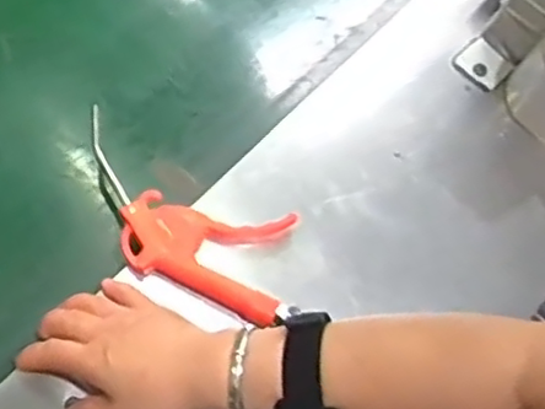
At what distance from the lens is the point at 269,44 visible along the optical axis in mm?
688

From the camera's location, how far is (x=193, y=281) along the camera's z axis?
0.537 meters

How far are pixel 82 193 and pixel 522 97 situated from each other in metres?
0.362

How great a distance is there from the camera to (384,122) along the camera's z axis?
637 millimetres

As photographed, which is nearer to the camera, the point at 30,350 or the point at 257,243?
the point at 30,350

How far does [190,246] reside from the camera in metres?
0.545

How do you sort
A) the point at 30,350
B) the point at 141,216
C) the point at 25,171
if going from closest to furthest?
the point at 30,350 < the point at 141,216 < the point at 25,171

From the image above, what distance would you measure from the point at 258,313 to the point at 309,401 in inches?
4.95

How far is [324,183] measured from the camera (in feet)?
1.969

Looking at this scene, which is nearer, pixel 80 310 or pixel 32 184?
pixel 80 310

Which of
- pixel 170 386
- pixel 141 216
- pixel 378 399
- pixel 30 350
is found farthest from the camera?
pixel 141 216

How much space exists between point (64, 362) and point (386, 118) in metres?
0.329

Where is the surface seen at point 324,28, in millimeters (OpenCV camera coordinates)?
(46, -158, 684)

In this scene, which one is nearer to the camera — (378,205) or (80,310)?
(80,310)

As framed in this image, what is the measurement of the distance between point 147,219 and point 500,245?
28.1 centimetres

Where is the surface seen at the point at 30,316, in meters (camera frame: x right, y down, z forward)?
(-0.180, 0.084, 0.541)

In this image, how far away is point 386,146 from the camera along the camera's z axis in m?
0.629

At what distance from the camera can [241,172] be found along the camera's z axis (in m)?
0.610

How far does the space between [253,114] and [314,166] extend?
70 mm

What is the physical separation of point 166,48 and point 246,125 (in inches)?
4.22

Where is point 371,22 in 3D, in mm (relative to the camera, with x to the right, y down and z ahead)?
(90, -168, 710)

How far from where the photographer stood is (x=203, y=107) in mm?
623

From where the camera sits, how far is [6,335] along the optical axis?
1.752 ft
